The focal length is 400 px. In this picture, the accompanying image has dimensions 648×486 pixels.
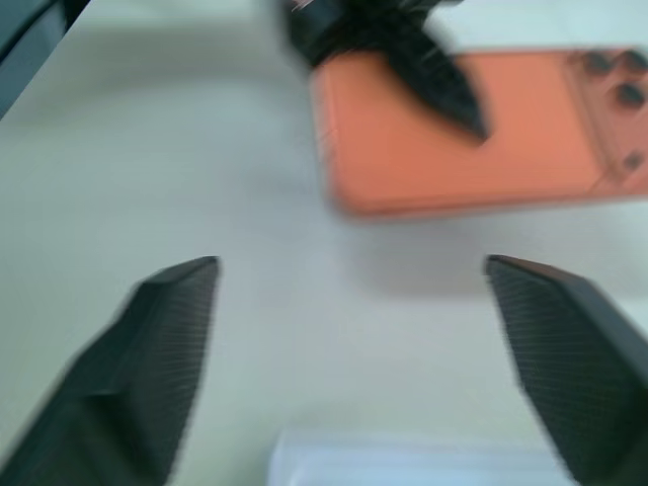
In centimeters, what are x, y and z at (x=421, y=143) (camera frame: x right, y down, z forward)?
(4.4, -4.3, 17.3)

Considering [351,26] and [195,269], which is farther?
[351,26]

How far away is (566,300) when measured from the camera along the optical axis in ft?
0.230

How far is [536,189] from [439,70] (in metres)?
0.067

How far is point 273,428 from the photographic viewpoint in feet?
0.468

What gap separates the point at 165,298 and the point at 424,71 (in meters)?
0.156

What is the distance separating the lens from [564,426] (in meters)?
0.070

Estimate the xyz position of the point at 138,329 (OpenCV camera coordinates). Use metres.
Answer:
(-0.029, 0.014, 0.064)

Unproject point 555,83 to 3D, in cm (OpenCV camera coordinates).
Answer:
(11.3, -7.6, 18.9)

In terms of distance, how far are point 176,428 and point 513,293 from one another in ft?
0.244

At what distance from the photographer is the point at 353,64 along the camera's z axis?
0.187 m

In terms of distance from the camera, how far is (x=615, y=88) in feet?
0.618

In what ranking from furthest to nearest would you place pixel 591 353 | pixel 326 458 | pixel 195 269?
pixel 326 458 > pixel 195 269 > pixel 591 353

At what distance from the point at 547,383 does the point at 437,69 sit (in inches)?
5.76

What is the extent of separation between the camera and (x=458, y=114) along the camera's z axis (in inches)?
6.80

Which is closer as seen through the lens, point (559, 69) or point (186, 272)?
point (186, 272)

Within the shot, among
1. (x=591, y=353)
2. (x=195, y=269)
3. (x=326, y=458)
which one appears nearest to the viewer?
(x=591, y=353)

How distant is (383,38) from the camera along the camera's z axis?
7.28 inches

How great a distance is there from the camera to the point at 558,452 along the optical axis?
2.83 inches

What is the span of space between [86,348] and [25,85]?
24.4 cm

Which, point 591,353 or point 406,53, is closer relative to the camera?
point 591,353

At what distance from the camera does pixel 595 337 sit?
0.207 feet
